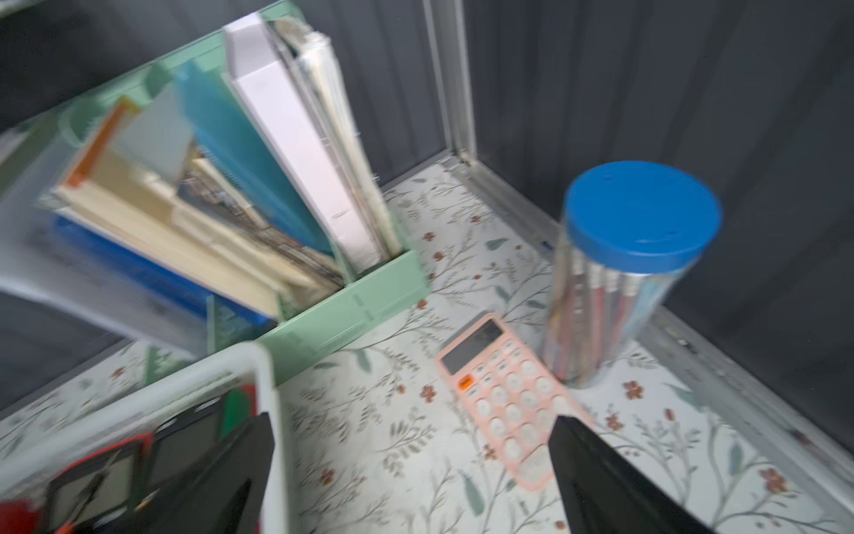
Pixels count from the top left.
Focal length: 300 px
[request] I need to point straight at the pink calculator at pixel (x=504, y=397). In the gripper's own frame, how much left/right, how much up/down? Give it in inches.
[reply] Aligning the claw with the pink calculator at pixel (x=504, y=397) in gripper coordinates takes 3.6 inches right and 6.5 inches down.
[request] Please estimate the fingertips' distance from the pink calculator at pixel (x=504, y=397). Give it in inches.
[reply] That's about 9.6 inches.
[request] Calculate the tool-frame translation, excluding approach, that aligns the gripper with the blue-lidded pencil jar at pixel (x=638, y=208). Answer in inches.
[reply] Move the gripper 4.7 inches right and 1.6 inches up.
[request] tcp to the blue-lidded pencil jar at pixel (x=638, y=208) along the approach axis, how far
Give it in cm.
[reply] Around 9.5 centimetres to go.
